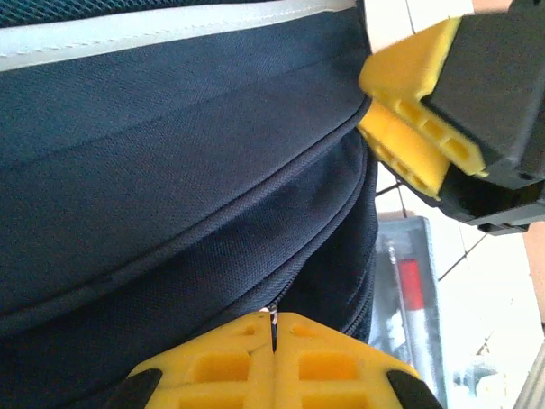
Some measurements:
3D dist pixel (385, 191) to pixel (200, 185)	21.3 cm
pixel (164, 340) depth estimate	9.9 cm
closer to camera (pixel (60, 115) vs pixel (464, 366))	pixel (60, 115)
pixel (458, 168) distance to camera	18.1 cm
pixel (385, 191) depth	29.1 cm
depth at pixel (200, 185)	11.1 cm
distance camera to pixel (440, 195)	18.1 cm
